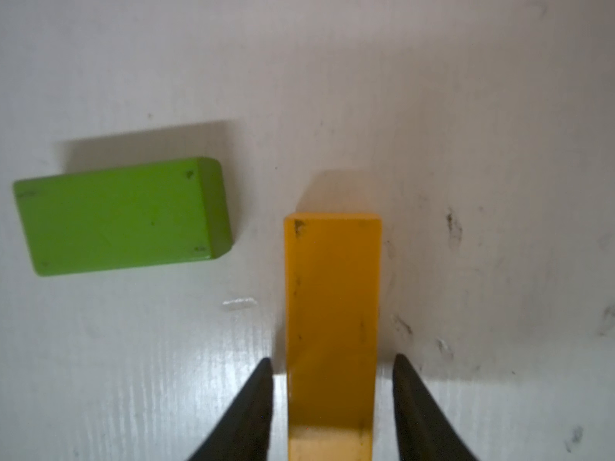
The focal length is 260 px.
Question: quick check: the green block at (124, 215) or point (111, 350) closer to cam?
Answer: The green block at (124, 215) is nearer the lens.

Question: In the actual world, the amber block at (332, 299) is how far from the green block at (124, 215)?
Answer: My estimate is 2.5 inches.

Question: What depth would a depth sensor at the camera report for point (416, 387)?
Answer: 3.0 inches.

Question: How much distance separates the camera from the amber block at (332, 299)?
Answer: Estimated at 2.9 inches.

Question: From the viewpoint of this shot, is point (376, 197) under 8 inches away? Answer yes or no.
Answer: Yes

